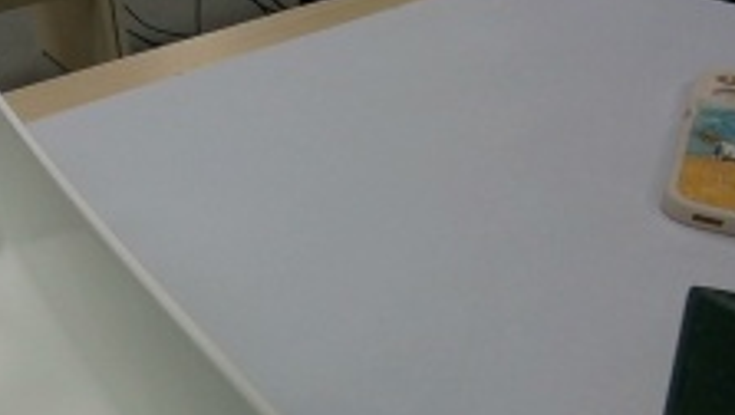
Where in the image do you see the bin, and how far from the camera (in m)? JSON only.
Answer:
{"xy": [57, 176], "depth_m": 0.194}

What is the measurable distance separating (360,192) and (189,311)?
0.389 ft

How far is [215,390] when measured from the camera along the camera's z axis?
148mm

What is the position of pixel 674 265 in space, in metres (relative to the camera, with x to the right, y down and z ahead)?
(0.132, 0.026, 0.335)

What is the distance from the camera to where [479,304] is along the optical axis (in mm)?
304

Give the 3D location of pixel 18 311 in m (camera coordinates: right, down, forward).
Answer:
(-0.145, 0.043, 0.277)

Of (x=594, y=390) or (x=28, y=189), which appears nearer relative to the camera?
(x=28, y=189)

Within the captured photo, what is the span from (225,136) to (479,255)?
0.17 m

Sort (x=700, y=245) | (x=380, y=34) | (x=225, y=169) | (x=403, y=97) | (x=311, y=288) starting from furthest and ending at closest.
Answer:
(x=380, y=34), (x=403, y=97), (x=225, y=169), (x=700, y=245), (x=311, y=288)

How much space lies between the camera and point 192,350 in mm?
151

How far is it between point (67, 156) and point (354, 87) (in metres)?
0.19

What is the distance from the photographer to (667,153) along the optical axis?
0.42 metres

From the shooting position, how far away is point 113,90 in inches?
19.47

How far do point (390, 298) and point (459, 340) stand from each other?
0.04 metres

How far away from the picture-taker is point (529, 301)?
0.31m

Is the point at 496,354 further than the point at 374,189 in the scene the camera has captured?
No

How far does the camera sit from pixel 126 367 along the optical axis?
20.6 cm

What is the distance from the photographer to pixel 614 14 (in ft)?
1.96
